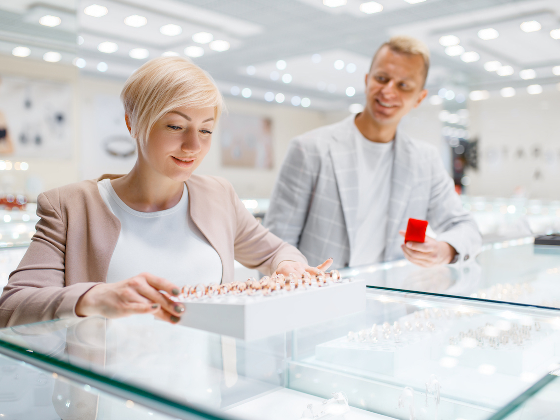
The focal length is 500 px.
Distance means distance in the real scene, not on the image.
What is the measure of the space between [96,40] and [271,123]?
21.7ft

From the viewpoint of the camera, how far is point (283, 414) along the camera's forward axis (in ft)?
2.54

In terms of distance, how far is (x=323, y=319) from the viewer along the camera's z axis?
88cm

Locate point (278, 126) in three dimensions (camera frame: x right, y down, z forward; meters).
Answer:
(-0.04, -2.25, 13.46)

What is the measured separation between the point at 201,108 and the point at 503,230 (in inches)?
95.9

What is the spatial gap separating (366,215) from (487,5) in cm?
478

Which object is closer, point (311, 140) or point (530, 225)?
point (311, 140)

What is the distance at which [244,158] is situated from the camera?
505 inches

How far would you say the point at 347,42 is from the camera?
7103 millimetres

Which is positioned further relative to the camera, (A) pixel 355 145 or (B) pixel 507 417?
(A) pixel 355 145

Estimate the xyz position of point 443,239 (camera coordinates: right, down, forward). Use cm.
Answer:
(54, 10, 167)

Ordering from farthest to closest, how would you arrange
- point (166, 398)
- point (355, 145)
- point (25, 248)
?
point (25, 248) > point (355, 145) > point (166, 398)

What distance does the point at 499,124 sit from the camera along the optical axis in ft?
32.8

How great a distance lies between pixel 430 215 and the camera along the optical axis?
6.87ft

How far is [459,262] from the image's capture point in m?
1.65

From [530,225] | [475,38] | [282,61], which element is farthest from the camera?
[282,61]

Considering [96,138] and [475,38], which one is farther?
[96,138]

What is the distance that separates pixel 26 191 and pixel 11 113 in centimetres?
77

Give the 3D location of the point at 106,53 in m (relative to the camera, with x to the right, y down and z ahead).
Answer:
(-2.71, -2.45, 7.82)

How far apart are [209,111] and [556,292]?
3.20 ft

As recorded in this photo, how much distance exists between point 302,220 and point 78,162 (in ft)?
12.7

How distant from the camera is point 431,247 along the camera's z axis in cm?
152

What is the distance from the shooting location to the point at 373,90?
1916 mm
